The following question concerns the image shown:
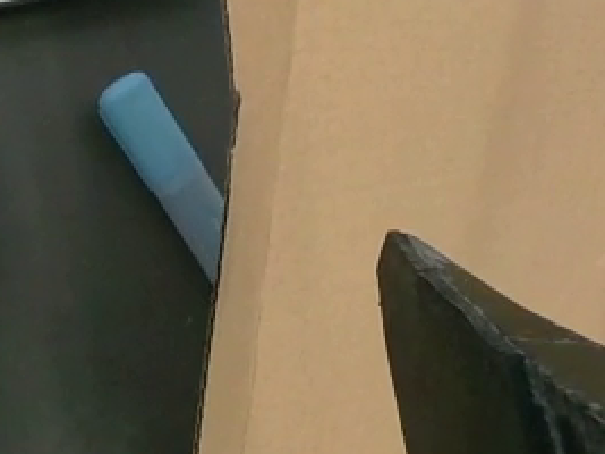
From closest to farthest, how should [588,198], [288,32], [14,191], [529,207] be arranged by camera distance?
[288,32]
[14,191]
[529,207]
[588,198]

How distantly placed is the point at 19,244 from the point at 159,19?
12.3 cm

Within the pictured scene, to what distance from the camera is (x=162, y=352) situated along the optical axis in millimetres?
325

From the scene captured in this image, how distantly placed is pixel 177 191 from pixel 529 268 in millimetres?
133

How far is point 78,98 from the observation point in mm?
324

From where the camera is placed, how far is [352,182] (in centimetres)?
24.4

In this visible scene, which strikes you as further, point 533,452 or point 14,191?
point 14,191

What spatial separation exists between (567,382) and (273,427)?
15.8 cm

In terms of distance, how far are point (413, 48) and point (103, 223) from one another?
0.133m

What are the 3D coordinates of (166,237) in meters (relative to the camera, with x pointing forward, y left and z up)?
(0.340, 0.053, -0.004)

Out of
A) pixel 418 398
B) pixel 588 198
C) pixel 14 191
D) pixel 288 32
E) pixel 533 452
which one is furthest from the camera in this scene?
pixel 588 198

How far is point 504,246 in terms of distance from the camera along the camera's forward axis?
32.3 cm

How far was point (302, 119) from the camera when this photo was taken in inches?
8.71

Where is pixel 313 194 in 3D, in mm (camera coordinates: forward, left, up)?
(232, -2, 9)

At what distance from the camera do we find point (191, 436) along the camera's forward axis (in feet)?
1.072

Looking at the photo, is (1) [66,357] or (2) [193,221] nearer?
(1) [66,357]

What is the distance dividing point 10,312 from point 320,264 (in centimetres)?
11.0

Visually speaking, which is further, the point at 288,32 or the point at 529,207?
the point at 529,207

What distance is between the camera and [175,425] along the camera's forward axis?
1.058 feet

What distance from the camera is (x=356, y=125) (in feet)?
0.786

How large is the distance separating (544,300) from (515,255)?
1.52 inches

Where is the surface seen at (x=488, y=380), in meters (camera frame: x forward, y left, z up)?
(0.103, -0.020, -0.016)

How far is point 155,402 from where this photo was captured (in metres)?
0.318
